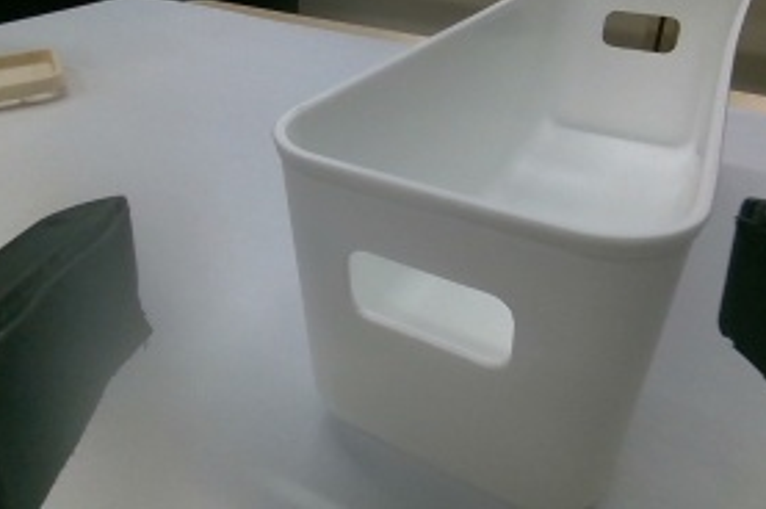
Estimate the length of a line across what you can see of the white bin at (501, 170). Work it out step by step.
Real size ≈ 8.4 cm
Edge pixels: (287, 181), (684, 255)
Size in pixels = sqrt((684 - 287)^2 + (255 - 181)^2) = 404 px
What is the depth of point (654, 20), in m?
1.41
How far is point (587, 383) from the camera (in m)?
0.13
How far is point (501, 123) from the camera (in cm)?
30.6
